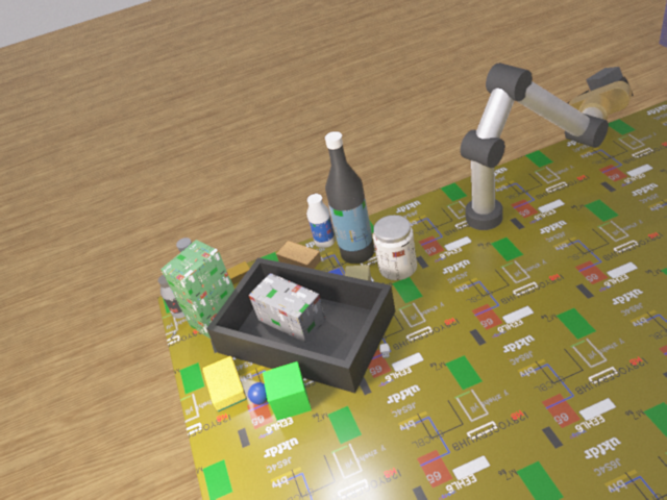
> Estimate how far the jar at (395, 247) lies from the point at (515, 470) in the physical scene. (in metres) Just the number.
0.46
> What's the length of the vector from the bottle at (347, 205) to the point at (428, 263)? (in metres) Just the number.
0.22
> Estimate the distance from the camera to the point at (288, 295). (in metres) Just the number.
1.21
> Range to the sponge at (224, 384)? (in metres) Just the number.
1.15
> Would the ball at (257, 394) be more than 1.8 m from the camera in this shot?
no
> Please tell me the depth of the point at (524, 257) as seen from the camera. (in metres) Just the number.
1.29
